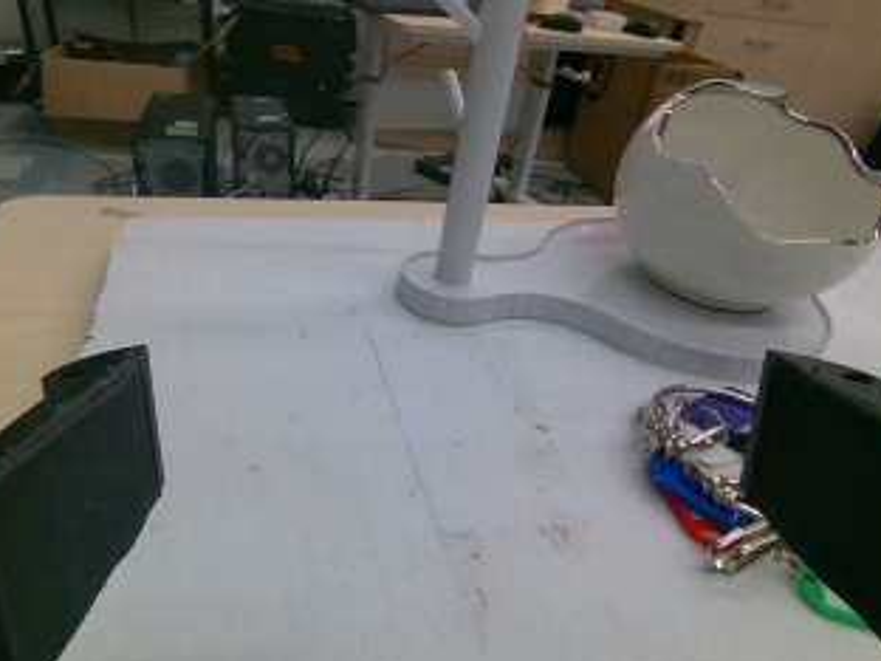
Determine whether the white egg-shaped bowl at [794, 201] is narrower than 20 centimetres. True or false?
true

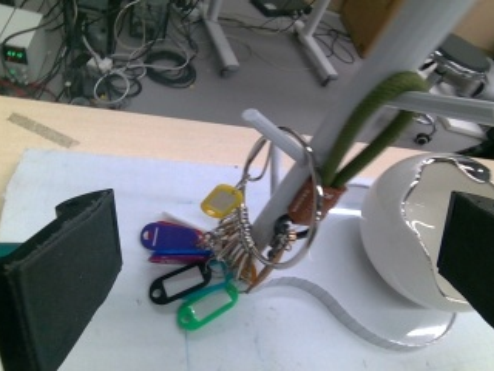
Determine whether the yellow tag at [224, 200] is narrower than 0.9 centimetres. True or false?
false

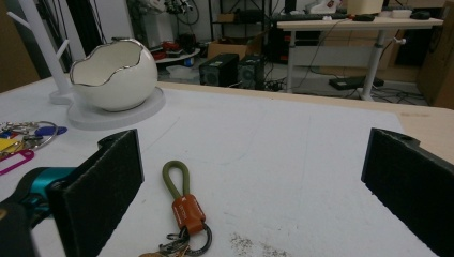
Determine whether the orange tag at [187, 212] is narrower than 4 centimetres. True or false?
true

